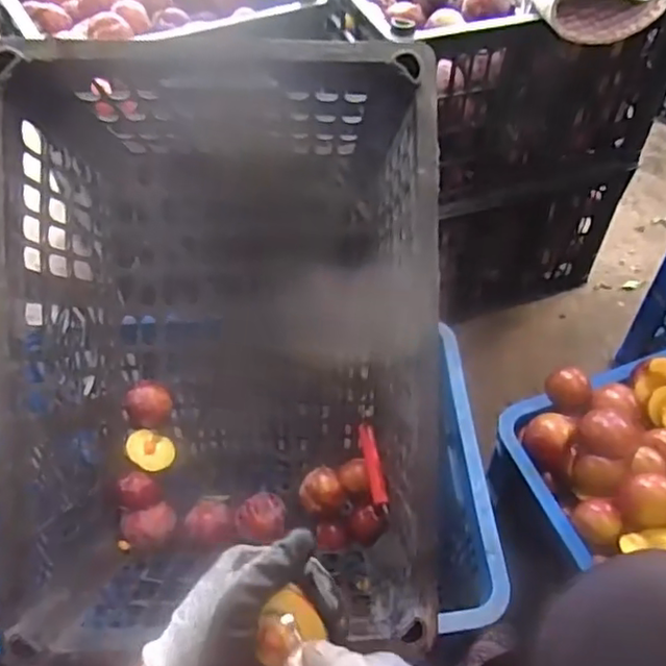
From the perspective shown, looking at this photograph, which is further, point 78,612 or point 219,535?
point 219,535

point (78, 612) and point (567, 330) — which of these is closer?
point (78, 612)

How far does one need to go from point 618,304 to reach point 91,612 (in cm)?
106.5

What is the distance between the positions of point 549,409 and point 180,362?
43.3 centimetres

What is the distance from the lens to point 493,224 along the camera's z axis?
3.383 feet

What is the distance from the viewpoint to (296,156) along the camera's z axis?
2.472ft

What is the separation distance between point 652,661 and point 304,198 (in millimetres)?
565

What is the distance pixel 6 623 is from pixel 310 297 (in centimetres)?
44.9

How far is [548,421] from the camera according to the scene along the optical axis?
690mm

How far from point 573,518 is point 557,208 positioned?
0.60m

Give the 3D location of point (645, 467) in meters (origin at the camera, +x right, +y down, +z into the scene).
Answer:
(0.314, 0.135, 0.640)

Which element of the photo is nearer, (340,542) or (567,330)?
(340,542)

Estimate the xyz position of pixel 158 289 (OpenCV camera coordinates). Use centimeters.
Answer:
(-20.9, -5.2, 78.9)

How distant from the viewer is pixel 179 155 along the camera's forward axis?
76.7cm

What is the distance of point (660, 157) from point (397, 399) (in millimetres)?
1138

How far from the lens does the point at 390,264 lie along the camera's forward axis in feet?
2.50

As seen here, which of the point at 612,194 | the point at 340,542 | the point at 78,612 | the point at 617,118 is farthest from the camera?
the point at 612,194

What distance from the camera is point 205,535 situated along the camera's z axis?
2.378ft

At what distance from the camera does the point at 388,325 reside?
76.5cm

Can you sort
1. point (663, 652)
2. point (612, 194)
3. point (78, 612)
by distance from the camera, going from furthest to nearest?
point (612, 194) → point (78, 612) → point (663, 652)

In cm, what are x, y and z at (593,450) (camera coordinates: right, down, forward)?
(26.9, 12.2, 66.1)

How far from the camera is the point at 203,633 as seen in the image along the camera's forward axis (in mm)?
366

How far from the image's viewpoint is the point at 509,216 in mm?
1034
